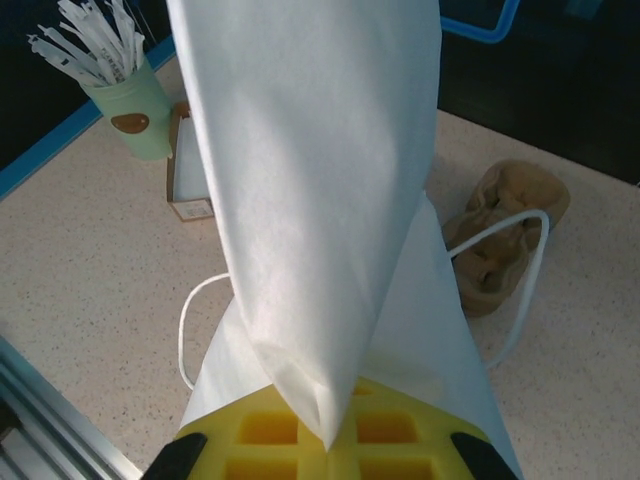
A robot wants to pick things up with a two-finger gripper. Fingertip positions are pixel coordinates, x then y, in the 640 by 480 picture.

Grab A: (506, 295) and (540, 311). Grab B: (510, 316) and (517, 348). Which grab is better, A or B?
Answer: A

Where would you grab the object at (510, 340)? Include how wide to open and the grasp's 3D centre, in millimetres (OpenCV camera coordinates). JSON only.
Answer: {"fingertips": [[500, 294], [540, 327]], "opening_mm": 60, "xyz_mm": [257, 86, 502]}

